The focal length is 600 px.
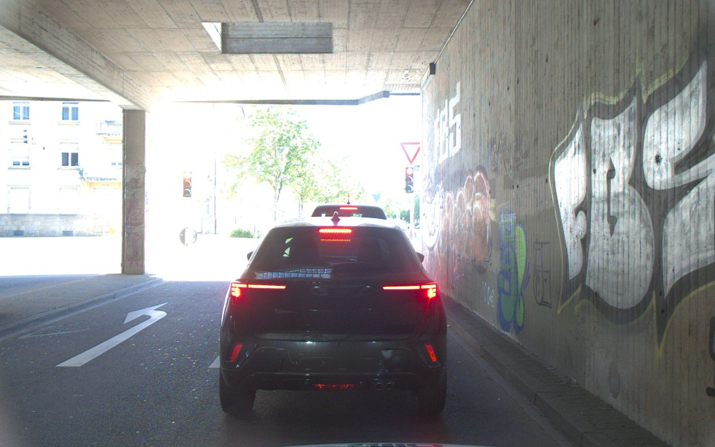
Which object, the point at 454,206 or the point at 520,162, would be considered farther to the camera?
the point at 454,206

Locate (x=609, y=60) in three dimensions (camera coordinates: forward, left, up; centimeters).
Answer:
(495, -203, 125)

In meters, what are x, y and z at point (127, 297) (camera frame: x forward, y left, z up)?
(11.72, 4.61, -1.44)

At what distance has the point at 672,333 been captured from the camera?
3975 millimetres

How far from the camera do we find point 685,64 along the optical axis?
3.89 m

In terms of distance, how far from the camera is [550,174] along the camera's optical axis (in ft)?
20.8

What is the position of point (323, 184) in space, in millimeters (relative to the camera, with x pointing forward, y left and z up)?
(67081, 4491, 3779)

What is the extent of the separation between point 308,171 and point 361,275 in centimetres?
5517

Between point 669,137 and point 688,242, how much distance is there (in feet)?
2.29

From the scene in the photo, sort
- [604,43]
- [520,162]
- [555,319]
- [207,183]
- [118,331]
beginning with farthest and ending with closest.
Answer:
[207,183] > [118,331] > [520,162] > [555,319] > [604,43]

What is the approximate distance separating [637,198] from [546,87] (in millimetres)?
2360

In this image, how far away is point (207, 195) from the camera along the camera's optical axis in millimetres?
58663

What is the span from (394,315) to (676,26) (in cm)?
269

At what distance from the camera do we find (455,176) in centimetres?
1143

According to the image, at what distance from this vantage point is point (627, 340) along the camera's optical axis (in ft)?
15.3

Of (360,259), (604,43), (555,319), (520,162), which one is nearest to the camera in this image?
(360,259)

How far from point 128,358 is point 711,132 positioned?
5.89 m

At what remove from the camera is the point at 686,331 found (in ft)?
12.7

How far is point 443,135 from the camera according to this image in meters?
12.7

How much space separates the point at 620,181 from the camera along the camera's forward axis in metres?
4.77

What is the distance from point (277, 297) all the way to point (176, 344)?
3.53 meters

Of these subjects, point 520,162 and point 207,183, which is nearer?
point 520,162

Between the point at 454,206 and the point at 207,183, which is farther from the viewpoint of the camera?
the point at 207,183
